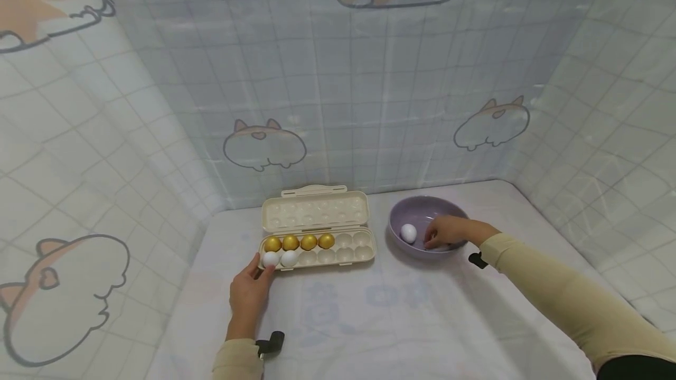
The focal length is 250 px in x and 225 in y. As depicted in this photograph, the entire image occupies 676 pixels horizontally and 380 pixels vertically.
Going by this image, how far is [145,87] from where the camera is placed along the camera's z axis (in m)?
0.506

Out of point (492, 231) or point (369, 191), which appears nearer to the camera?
point (492, 231)

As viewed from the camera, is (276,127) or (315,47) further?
(276,127)

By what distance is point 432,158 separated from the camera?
0.733 m

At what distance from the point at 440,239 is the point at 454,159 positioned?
31.3cm

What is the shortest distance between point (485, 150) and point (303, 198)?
1.841ft

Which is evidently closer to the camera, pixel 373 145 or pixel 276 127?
pixel 276 127

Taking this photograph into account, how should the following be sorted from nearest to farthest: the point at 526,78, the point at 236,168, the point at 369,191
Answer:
the point at 526,78, the point at 236,168, the point at 369,191

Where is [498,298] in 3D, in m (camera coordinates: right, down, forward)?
(0.333, 0.264, 0.541)

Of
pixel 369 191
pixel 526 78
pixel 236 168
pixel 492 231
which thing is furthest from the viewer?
pixel 369 191

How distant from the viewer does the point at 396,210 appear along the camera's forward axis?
0.675m

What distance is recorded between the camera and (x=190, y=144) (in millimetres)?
631

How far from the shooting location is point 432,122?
629mm

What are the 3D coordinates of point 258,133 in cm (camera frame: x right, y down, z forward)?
(-21.7, -15.4, 60.2)

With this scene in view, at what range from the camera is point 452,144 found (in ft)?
2.293

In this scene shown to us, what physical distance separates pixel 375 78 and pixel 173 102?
1.469 feet

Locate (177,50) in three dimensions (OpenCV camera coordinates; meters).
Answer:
(-0.322, -0.293, 0.466)

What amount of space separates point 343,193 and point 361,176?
0.089m

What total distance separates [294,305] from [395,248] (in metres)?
0.296

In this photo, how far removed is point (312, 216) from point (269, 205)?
0.415 ft

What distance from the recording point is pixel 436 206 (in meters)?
0.669

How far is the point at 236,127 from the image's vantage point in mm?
585

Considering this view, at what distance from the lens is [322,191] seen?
0.708 meters
